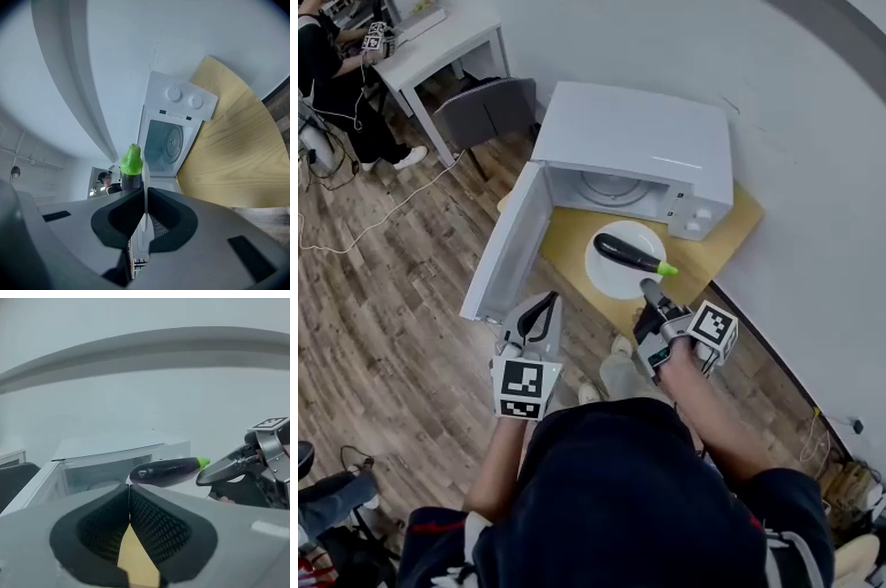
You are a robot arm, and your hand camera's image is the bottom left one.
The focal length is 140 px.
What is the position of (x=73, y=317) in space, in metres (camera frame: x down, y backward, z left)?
(-0.728, -0.531, 0.412)

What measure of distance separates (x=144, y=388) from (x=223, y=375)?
44.7cm

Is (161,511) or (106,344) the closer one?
(161,511)

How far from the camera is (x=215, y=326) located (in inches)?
17.90

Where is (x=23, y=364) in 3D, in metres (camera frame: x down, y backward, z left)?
(-0.553, -0.668, 0.893)

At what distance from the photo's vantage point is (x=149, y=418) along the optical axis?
30.64 inches

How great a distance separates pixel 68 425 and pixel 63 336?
0.603 meters

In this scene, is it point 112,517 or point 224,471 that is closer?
point 112,517

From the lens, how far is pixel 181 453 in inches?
19.20

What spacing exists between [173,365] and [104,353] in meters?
0.437

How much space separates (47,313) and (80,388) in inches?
24.13

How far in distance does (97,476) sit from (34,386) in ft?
3.135

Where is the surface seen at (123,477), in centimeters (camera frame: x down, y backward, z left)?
(17.1, -66.6, 10.4)

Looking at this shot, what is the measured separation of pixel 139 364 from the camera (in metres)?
0.704

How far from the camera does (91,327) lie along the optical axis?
536mm

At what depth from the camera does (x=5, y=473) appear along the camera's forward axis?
0.536 m

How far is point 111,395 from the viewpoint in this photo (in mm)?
781

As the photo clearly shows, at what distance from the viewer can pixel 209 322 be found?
1.480ft

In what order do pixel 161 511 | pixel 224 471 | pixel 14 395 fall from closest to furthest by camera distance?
pixel 161 511
pixel 224 471
pixel 14 395

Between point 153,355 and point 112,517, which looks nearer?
point 112,517

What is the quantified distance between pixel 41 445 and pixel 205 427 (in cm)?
125.4

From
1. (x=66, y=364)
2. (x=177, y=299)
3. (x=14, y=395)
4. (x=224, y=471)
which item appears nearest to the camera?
(x=224, y=471)

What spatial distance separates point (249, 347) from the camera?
56.4 centimetres
